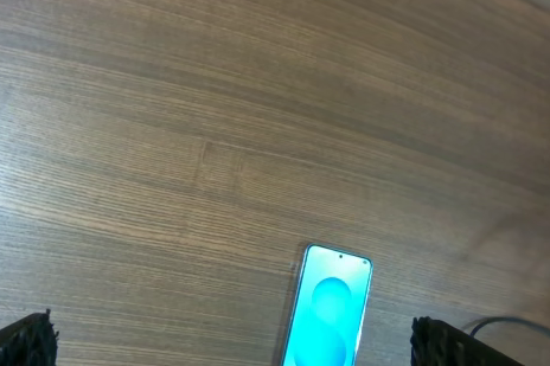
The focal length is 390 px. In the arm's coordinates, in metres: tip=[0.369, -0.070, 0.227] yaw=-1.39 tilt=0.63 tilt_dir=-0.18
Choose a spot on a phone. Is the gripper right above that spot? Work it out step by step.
Phone: at (337, 271)
Spot straight below the gripper: (168, 276)
Error right in the image: about 0.155 m
Error up in the image: about 0.003 m
Image right, in the arm's axes = (cos(yaw), sin(yaw)) = (cos(-1.39), sin(-1.39)) = (0.180, -0.984)
Image up, in the arm's axes = (-sin(yaw), cos(yaw)) = (0.984, 0.180)
Move = error right * image right + error up * image up = 0.155 * (0.180, -0.984) + 0.003 * (0.984, 0.180) = (0.031, -0.152) m
Goal = tip + move = (0.369, -0.070) + (0.031, -0.152) = (0.400, -0.222) m
Length of the move = sqrt(0.031^2 + (-0.152)^2) = 0.155 m
Lined up (within 0.02 m)? 0.155 >= 0.02, so no
